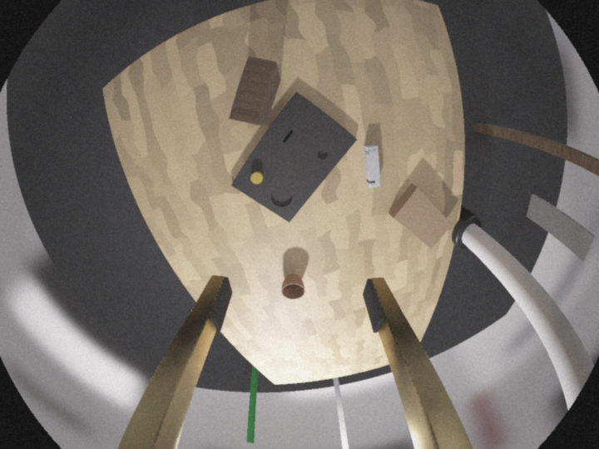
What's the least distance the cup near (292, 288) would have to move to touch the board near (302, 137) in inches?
5

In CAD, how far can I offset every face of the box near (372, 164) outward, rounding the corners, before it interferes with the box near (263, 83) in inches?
6

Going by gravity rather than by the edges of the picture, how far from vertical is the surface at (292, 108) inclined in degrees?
90

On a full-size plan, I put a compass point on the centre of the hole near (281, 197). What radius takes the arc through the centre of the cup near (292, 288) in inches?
7

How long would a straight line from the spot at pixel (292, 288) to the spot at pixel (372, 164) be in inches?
11

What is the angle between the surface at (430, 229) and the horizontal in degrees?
0

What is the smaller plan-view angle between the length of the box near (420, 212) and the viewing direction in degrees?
53

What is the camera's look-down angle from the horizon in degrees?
62

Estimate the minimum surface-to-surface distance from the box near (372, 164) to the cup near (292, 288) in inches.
8

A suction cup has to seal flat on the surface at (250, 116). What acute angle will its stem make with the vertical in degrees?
0

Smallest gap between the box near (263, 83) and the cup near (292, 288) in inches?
11

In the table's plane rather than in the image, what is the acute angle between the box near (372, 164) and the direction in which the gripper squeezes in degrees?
79

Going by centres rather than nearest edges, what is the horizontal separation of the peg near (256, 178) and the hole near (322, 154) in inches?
4

